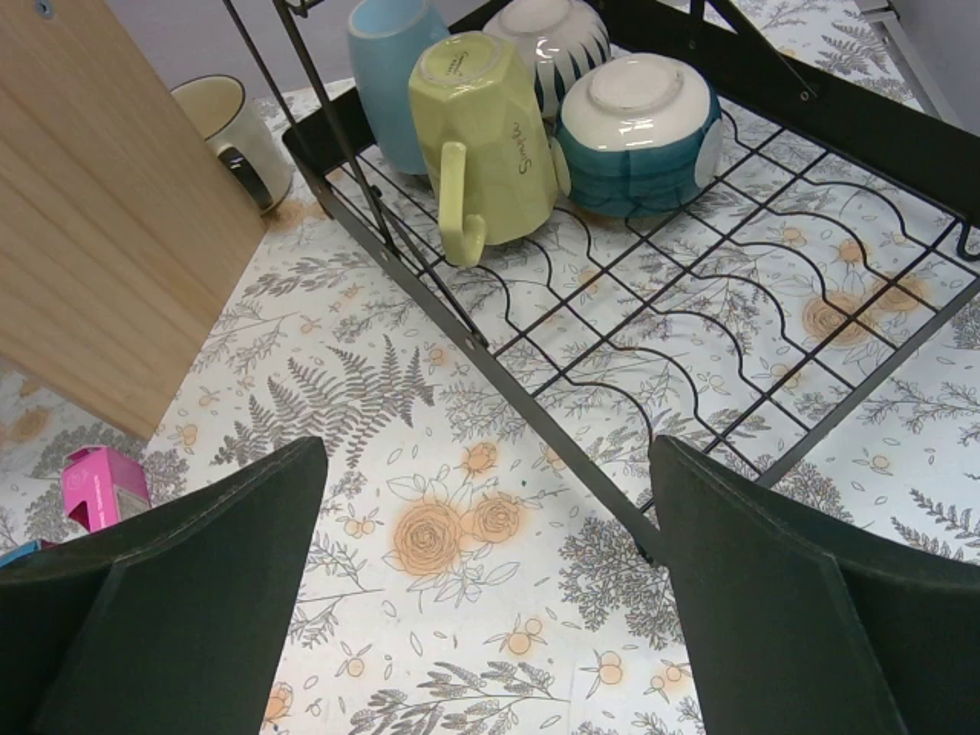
Seen from the wrist camera, if the cream mug located at [216, 103] were carried over to a box held by the gripper, which way would the cream mug located at [216, 103] move, right or left?
Options: right | left
right
If I pad the canvas so the pink carton located at [103, 486] ends up centred, which side needs no padding, left or right?
Options: left | right
right
Which way would a fan aimed from the yellow-green mug located at [470, 88] at the cream mug located at [216, 103] push the air, right or left as seen by the camera?
Options: left | right
left
